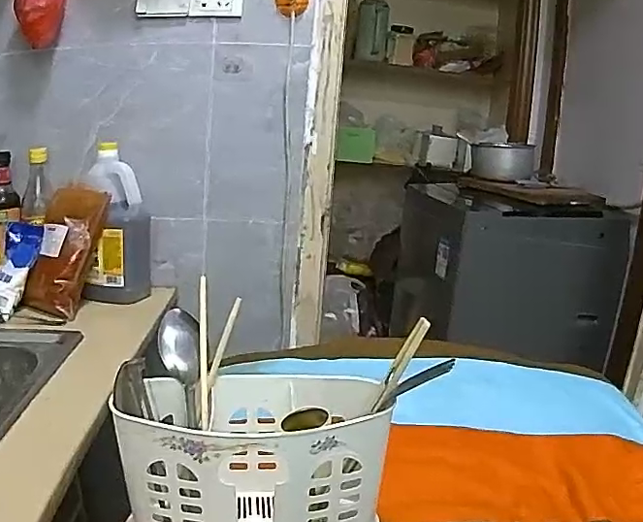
Input: Depth to the spot at pixel (420, 197), please. (Unit: inches) Answer in JSON.
Output: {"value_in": 66.7}
Input: depth of the spot at pixel (457, 159)
(Unit: inches) Answer in JSON.
Output: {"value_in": 86.2}
Input: Measure how much further back the spot at pixel (433, 389) is relative to the spot at pixel (146, 439). (Unit: inches) Answer in JSON.
Output: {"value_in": 12.1}
Input: Is the spot at pixel (370, 387) nearer than 40 inches to the camera or not? Answer in JSON.
Output: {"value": true}
Input: Distance of the spot at pixel (13, 361) from the lens in inches? Answer in JSON.
Output: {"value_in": 28.9}
Input: Find the depth of the spot at pixel (440, 358). (Unit: inches) Answer in JSON.
Output: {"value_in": 28.8}
